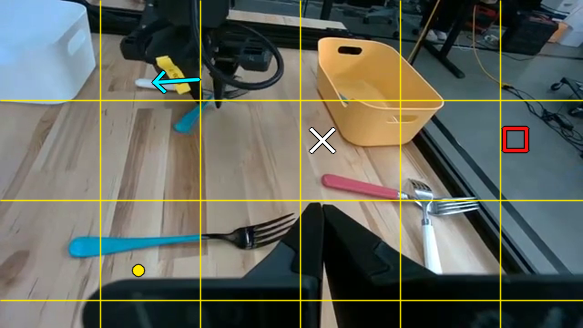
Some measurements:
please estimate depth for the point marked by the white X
0.431 m
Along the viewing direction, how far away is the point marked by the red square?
2.282 m
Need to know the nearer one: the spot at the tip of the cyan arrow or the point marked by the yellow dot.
The point marked by the yellow dot
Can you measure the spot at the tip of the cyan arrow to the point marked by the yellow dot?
0.291 m
